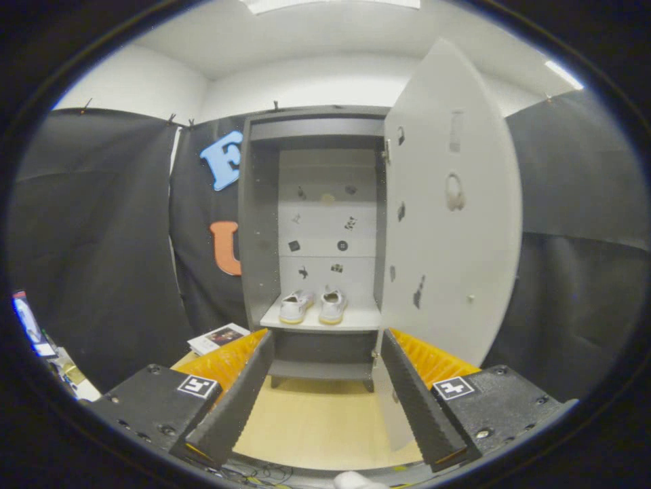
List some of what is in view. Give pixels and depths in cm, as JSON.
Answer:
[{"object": "booklet", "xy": [218, 337], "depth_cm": 73.1}, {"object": "shoe cabinet", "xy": [319, 224], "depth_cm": 77.2}, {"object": "pale shelf", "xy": [353, 319], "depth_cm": 59.6}]

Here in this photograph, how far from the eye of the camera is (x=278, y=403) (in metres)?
0.522

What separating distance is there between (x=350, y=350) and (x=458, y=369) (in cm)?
68.8

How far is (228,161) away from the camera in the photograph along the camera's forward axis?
0.943m

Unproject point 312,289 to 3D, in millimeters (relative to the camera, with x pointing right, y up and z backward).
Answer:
(-49, -190, -790)

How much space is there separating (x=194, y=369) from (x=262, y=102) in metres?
1.372

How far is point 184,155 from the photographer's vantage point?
91.0 cm

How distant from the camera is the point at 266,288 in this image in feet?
2.171

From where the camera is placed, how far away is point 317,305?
0.700 metres

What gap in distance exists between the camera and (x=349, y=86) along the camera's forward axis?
92.0 cm

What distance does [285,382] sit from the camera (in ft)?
2.111

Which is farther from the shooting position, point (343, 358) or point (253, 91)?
point (253, 91)

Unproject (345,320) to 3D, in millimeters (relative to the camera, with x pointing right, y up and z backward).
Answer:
(57, -251, -592)

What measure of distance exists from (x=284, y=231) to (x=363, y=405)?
764 millimetres

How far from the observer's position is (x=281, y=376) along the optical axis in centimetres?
55.4

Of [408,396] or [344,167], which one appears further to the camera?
[344,167]

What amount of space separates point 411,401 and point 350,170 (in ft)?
2.591

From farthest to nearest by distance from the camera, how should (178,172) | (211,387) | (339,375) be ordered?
(178,172) → (339,375) → (211,387)
